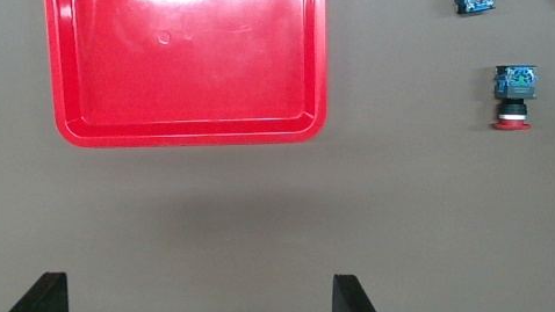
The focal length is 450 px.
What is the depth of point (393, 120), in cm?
57.0
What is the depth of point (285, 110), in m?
0.57
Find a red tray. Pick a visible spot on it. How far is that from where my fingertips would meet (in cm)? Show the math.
Where the fingertips would meet: pixel (201, 284), depth ≈ 16.4 cm
Red tray: pixel (186, 24), depth ≈ 55.9 cm
Ahead = object depth - fingertip depth = 55.9 - 16.4 = 39.5 cm
Right of the fingertips ≈ -4.4 cm
Down from the fingertips ≈ -17.3 cm
Distance = sqrt(ahead^2 + right^2 + down^2) = sqrt(39.5^2 + (-4.4)^2 + (-17.3)^2) = 43.3 cm
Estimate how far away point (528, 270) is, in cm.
59.2
